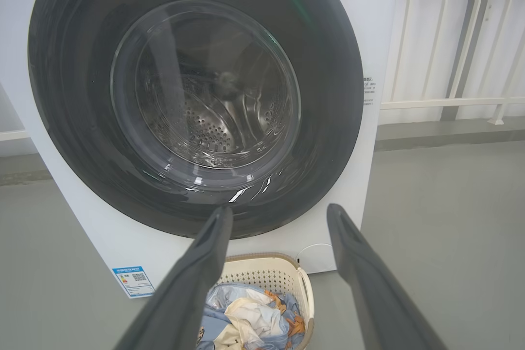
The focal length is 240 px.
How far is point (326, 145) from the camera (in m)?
0.393
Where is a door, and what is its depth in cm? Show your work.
Position in the image: (335, 121)
Edge pixels: (42, 119), (360, 119)
Apparent size = 360 - 42 = 318 px
True size ≈ 45.9 cm
Depth = focal length · true size / apparent size = 240 · 45.9 / 318 = 34.6 cm
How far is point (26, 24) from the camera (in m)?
0.285
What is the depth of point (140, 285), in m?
0.541
